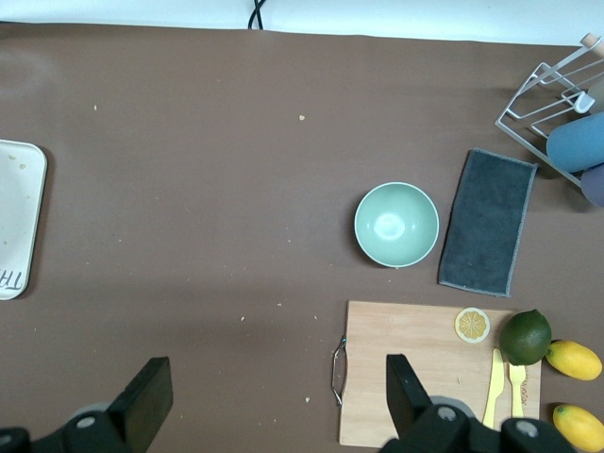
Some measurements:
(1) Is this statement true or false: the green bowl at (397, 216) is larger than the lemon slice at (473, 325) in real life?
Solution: true
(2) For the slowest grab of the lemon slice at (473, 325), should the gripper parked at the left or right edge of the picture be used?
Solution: left
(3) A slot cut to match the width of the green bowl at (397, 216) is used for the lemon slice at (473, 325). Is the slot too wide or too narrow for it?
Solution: too wide
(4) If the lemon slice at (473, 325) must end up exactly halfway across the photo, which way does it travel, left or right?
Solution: left
